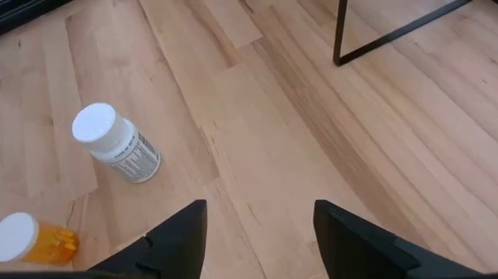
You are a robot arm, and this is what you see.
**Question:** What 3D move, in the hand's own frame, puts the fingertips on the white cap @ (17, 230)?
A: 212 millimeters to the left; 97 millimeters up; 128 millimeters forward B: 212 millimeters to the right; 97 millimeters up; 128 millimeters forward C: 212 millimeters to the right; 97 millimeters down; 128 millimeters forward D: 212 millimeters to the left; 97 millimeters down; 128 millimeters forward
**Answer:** D

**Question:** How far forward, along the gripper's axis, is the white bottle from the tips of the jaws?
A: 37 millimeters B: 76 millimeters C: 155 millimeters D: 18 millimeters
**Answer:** C

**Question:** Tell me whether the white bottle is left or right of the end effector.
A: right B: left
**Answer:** B

